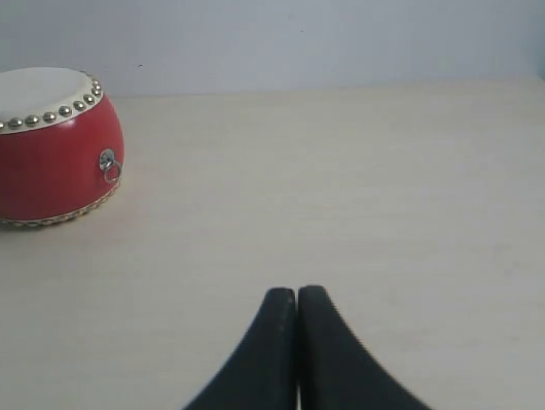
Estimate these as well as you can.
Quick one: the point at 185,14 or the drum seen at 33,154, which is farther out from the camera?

Of the pair the drum seen at 33,154 and the point at 185,14, the one farther out is the point at 185,14.

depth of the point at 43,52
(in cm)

The point at 43,52 sits 64.0 centimeters from the camera.

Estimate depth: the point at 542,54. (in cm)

From the viewpoint of this photo, the point at 542,54 is 67.3 centimeters away.

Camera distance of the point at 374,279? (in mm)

The camera sees the point at 374,279 at a depth of 381 millimeters.

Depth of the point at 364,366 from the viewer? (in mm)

Along the camera's viewing axis, the point at 364,366 is 83 millimeters out.

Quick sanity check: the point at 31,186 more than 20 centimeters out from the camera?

Yes.

